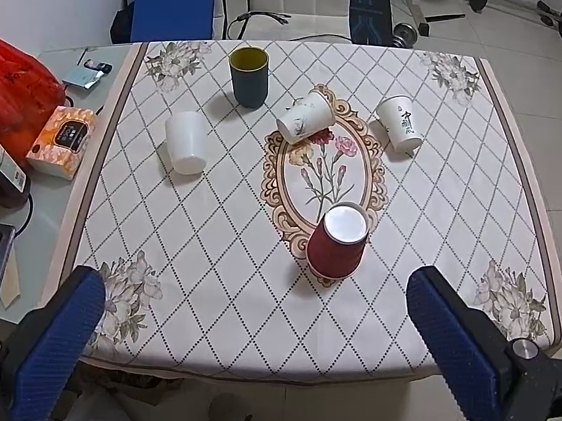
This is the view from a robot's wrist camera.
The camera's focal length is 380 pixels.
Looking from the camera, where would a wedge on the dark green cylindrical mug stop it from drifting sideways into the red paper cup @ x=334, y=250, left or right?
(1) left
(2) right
(2) right
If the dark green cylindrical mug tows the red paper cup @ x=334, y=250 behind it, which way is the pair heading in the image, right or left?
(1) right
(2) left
(2) left
